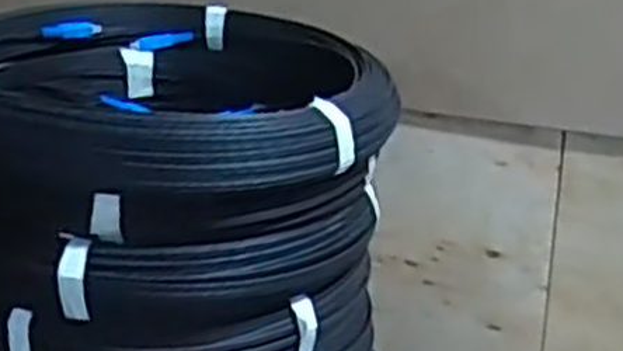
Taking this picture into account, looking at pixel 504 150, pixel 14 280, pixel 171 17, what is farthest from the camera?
pixel 504 150

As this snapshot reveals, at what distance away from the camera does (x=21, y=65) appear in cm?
75.7

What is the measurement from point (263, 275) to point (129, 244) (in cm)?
8.1

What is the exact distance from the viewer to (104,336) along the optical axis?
23.21 inches

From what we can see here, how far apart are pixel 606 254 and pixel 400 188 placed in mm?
223

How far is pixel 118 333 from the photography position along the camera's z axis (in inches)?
23.24

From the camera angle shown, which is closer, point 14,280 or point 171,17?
point 14,280

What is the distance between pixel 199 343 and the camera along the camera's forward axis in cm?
60.5

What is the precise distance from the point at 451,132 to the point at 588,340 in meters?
0.258

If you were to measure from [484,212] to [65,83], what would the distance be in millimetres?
428

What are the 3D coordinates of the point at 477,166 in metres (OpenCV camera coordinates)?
(0.166, -0.009, 0.973)

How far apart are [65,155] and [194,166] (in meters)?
0.068

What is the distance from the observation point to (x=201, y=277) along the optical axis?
1.943 feet

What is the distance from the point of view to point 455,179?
98.8cm

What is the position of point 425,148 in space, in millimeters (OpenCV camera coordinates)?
(116, -28, 995)

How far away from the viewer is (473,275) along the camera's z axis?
1.007m

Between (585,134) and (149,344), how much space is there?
0.496 metres

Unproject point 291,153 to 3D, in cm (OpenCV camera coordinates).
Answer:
(-1.1, -1.3, 58.7)

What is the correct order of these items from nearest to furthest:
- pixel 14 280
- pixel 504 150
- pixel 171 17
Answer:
pixel 14 280 < pixel 171 17 < pixel 504 150

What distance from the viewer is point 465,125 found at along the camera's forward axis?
969 millimetres

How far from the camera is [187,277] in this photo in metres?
0.586
